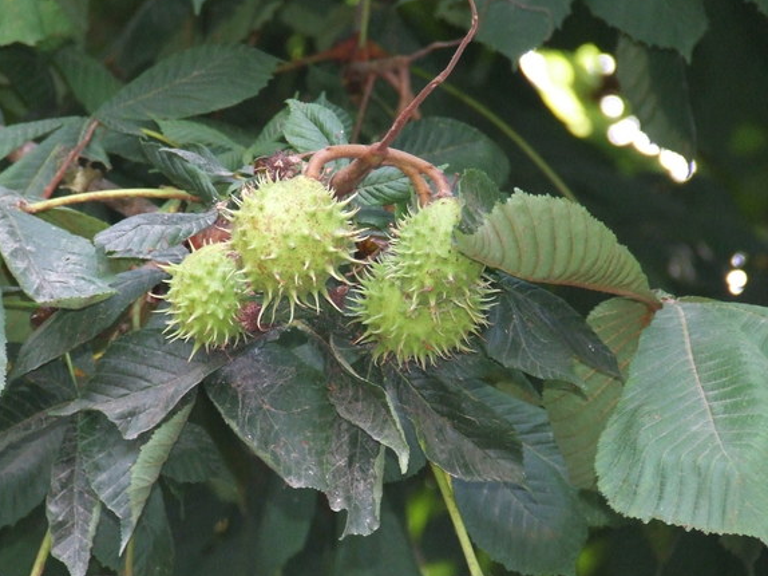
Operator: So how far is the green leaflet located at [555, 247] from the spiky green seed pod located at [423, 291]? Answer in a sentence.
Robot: My estimate is 55 mm.
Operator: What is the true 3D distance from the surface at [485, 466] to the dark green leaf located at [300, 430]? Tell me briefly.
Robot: Just about 79 mm.
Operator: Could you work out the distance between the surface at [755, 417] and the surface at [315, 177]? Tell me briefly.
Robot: Looks like 199 mm.
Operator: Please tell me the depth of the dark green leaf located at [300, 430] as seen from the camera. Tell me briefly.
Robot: About 731 mm.
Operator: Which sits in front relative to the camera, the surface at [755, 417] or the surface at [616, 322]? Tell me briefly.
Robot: The surface at [755, 417], by the look of it.
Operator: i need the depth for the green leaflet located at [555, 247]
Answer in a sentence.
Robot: I'd say 702 mm.
